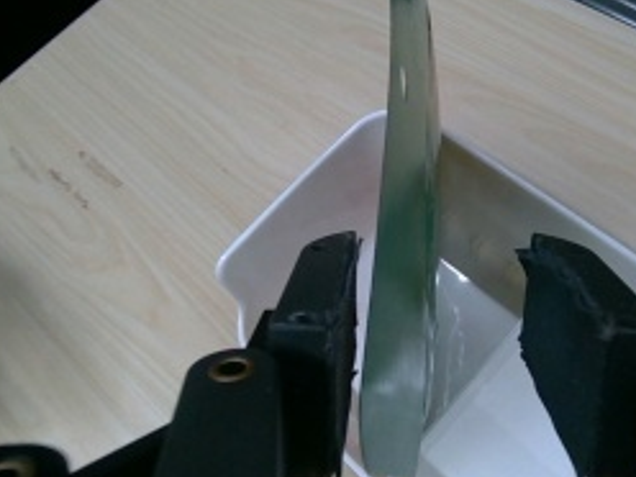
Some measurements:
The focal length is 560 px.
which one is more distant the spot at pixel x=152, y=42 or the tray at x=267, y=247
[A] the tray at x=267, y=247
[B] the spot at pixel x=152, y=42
[B]
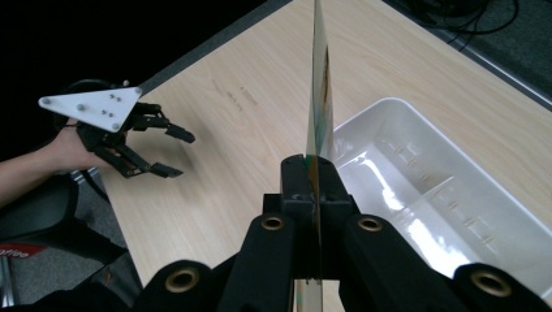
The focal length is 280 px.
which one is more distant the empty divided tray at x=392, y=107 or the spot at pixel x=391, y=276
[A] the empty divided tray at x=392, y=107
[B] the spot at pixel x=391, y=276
[A]
